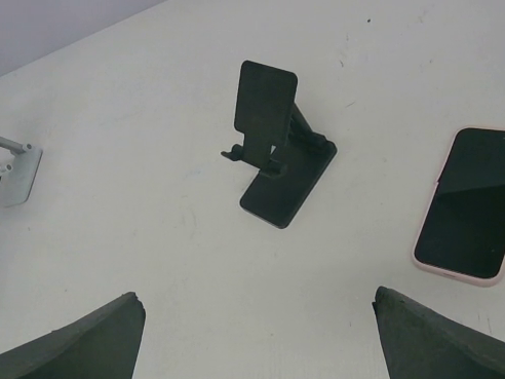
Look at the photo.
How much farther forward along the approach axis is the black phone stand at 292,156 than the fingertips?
Ignoring sideways offset, the black phone stand at 292,156 is ahead of the fingertips along the tool axis by 295 millimetres.

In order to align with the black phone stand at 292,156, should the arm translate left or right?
Relative to the gripper, the black phone stand at 292,156 is on the right.

